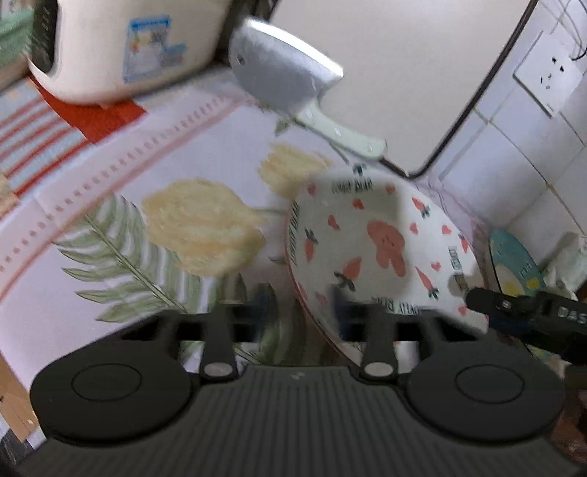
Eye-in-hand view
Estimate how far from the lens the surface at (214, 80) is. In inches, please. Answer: 12.0 inches
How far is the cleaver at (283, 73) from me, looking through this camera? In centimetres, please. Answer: 29.4 centimetres
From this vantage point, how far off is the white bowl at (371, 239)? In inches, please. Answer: 8.9 inches
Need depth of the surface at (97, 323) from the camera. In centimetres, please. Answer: 11.5 centimetres
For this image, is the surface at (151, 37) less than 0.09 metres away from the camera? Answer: Nope
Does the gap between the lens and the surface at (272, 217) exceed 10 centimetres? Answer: Yep
